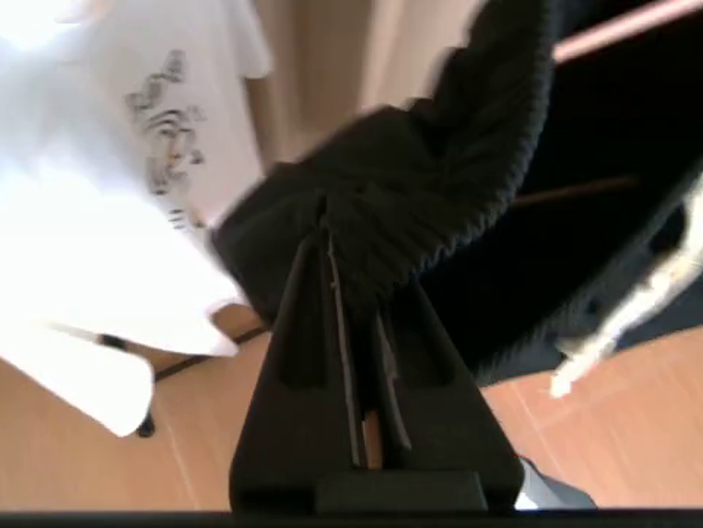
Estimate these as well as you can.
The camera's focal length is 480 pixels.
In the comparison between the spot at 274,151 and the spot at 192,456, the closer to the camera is the spot at 274,151.
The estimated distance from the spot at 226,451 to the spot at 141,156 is 914mm.
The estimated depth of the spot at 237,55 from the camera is 611mm.
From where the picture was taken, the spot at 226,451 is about 1119mm away.
